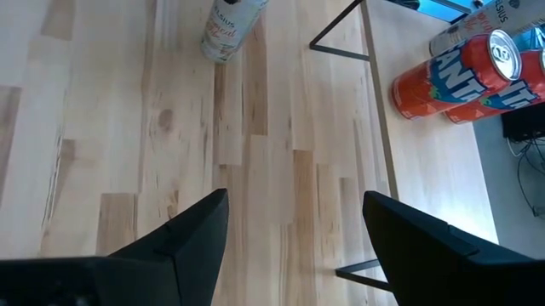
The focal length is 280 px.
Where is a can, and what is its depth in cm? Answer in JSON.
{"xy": [473, 70], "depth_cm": 27.1}
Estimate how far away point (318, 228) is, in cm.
45.2
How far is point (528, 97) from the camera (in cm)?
32.3
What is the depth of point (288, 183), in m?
0.443
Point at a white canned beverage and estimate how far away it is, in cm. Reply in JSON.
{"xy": [513, 16], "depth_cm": 33.4}
